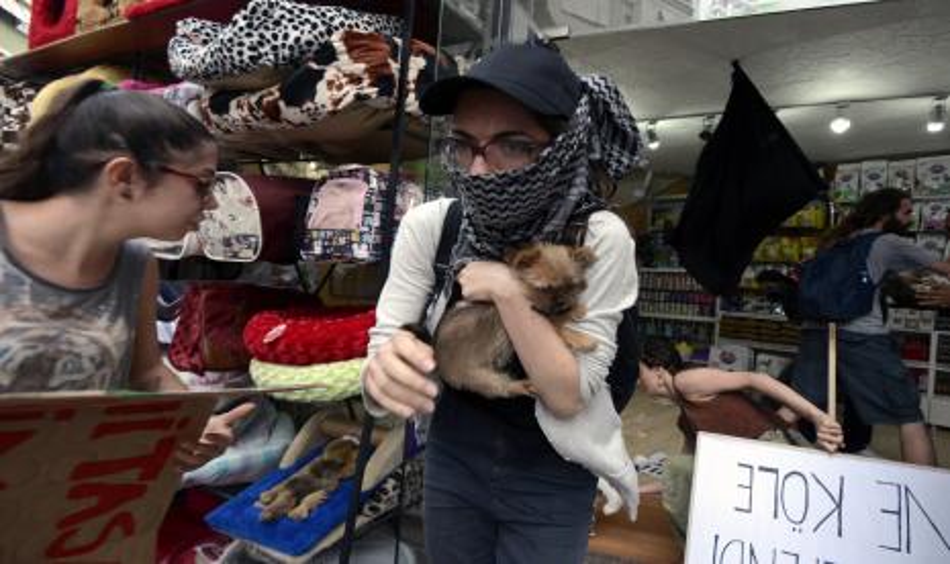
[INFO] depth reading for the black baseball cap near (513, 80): 824 mm
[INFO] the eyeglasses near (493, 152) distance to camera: 888 mm
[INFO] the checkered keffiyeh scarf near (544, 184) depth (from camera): 887 mm
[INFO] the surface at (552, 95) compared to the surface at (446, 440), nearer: the surface at (552, 95)
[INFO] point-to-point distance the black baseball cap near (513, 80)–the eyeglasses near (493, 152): 100 mm
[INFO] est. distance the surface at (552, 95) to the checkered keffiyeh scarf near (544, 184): 115 mm
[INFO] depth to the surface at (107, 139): 896 mm
